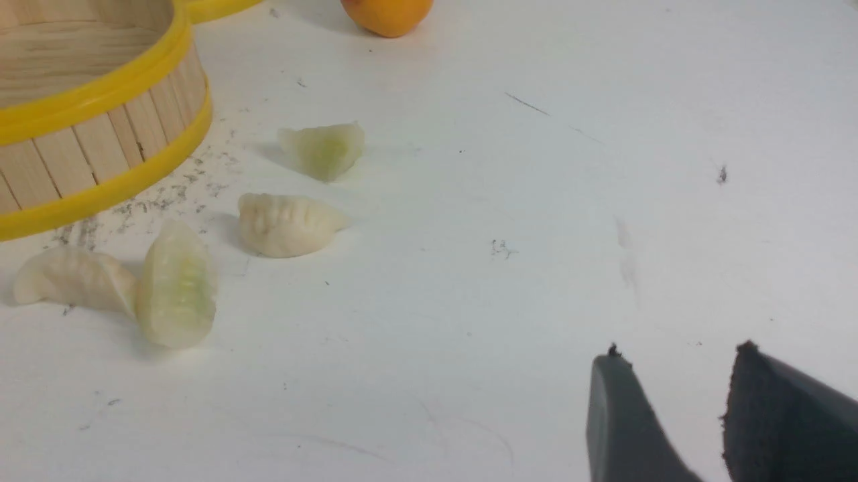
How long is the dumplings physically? The longest visible dimension of the dumplings is 0.052m.
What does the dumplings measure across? The physical width of the dumplings comes out to 0.032m.
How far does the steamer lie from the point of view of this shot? Along the camera's viewing axis, the steamer is 0.322m out.
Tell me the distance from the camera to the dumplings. From the look of it, the dumplings are 0.304m from the camera.
